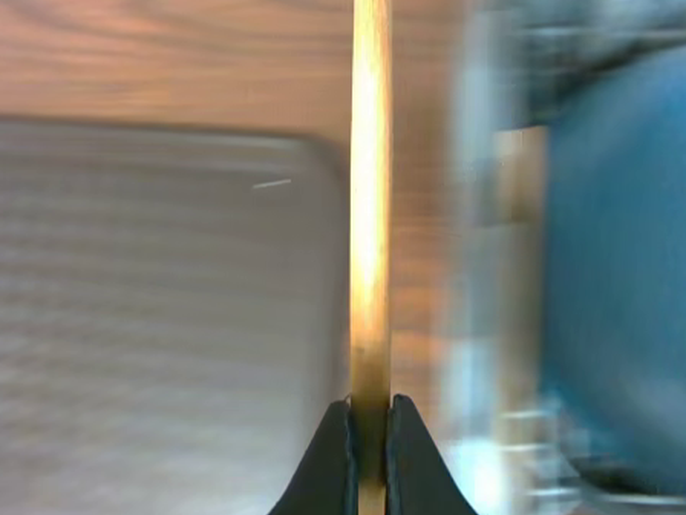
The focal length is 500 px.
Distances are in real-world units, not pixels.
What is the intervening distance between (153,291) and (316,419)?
0.120 m

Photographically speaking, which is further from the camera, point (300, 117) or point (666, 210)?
point (300, 117)

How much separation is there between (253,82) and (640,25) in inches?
8.73

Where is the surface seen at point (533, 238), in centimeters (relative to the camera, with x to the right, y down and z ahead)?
(7.4, -0.7, 19.0)

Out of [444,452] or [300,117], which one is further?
[300,117]

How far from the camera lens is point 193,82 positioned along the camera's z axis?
0.326 m

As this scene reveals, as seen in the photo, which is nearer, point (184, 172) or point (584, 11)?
point (584, 11)

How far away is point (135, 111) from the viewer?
325 millimetres

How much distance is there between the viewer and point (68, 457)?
10.91 inches

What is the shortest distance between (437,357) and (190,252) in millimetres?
156

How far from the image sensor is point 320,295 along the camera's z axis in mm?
283

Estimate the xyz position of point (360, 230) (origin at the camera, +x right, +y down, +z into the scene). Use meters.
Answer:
(0.003, -0.005, 0.087)

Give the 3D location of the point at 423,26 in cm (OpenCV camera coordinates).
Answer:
(5.2, -14.9, 31.9)

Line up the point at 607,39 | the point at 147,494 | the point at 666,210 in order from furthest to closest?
the point at 147,494 → the point at 607,39 → the point at 666,210

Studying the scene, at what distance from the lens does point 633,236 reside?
17.6 centimetres

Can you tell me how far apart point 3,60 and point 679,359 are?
427 millimetres

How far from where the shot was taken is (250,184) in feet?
0.995

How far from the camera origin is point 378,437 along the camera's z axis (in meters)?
0.083

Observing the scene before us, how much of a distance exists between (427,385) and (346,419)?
191 mm

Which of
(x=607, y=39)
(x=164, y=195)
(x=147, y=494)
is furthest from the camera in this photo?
(x=164, y=195)

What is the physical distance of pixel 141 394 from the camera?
0.922ft

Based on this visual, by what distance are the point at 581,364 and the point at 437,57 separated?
0.696 ft

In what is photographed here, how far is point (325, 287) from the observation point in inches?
11.18
